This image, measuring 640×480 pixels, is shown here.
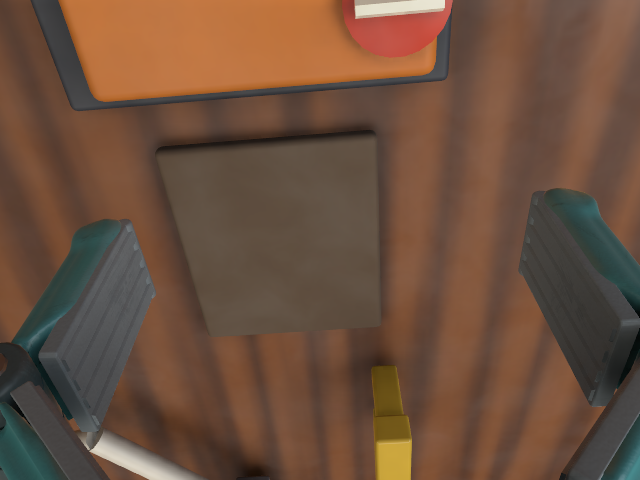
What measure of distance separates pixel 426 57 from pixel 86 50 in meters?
0.119

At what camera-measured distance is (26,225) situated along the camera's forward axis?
0.883ft

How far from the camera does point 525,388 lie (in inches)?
13.69

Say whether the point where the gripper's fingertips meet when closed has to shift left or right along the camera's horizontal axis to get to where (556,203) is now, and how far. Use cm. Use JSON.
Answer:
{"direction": "right", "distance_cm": 5.0}

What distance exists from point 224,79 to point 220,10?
0.92 inches

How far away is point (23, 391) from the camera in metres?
0.090

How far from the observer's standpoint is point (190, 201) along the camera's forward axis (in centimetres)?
25.2

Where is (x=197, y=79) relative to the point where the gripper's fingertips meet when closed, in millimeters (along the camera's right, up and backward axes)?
(-47, 58, -56)

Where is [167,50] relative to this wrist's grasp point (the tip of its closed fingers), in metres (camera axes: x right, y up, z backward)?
(-0.056, 0.067, -0.050)

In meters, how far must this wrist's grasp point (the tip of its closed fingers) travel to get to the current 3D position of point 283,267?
0.142

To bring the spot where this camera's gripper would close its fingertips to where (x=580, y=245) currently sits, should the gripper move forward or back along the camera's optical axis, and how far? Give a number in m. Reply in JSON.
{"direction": "back", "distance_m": 0.028}

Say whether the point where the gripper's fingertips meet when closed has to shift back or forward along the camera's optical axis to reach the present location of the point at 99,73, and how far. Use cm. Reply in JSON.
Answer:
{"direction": "forward", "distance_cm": 5.5}

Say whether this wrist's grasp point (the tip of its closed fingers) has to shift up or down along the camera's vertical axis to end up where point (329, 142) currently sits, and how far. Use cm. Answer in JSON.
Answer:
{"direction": "up", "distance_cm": 4.3}

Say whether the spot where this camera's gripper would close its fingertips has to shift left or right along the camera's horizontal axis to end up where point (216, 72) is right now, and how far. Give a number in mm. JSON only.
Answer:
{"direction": "left", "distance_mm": 40}

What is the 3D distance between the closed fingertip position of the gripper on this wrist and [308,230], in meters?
0.126

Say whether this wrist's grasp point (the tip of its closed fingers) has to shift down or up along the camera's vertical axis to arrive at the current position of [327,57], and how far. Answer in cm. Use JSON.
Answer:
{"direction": "up", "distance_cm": 6.5}

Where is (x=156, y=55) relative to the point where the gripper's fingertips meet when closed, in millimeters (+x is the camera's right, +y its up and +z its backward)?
(-60, 65, -51)

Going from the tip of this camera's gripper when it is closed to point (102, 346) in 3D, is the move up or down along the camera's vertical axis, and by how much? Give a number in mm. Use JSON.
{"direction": "down", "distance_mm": 22}

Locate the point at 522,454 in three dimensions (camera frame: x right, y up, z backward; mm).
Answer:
(149, -158, -393)

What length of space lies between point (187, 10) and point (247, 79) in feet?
0.097
